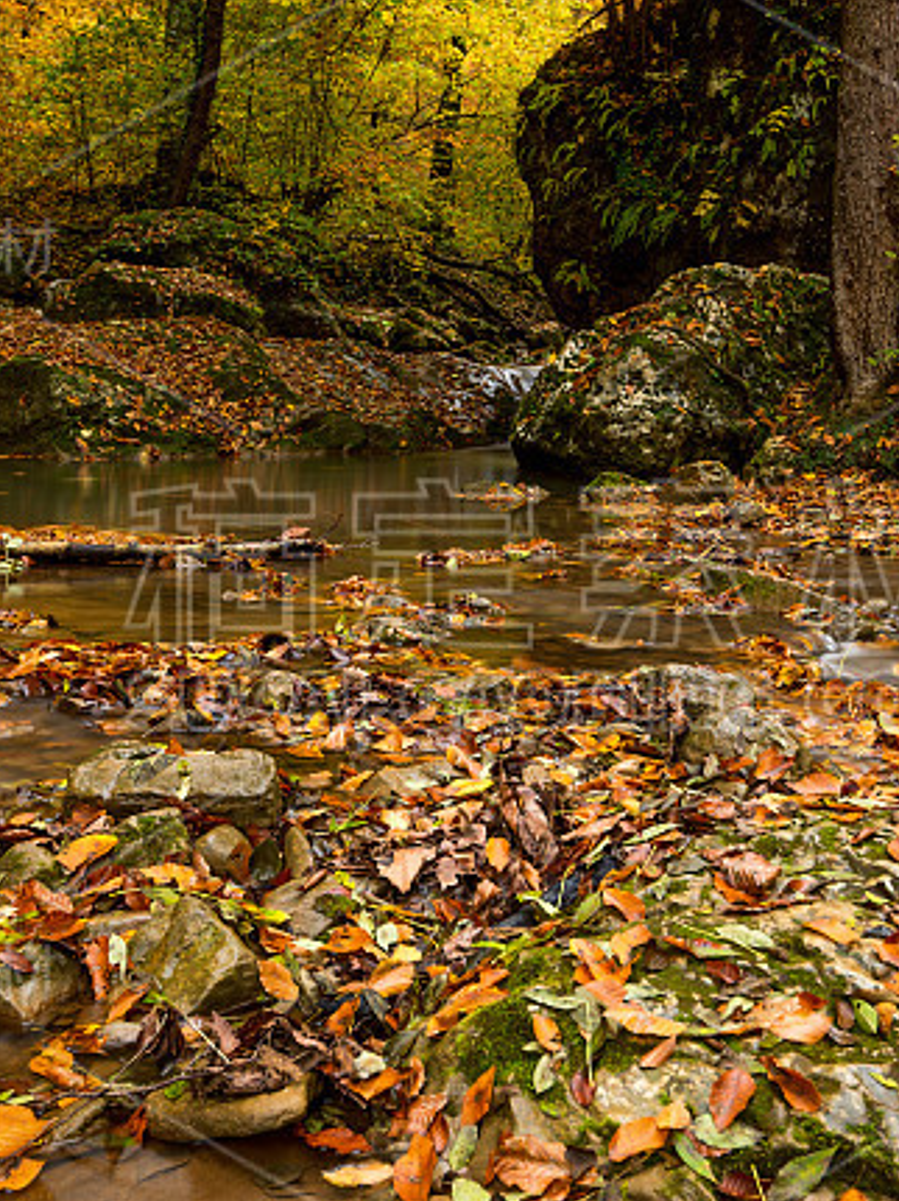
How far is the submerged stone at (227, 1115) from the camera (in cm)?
210.0
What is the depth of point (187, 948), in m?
2.479
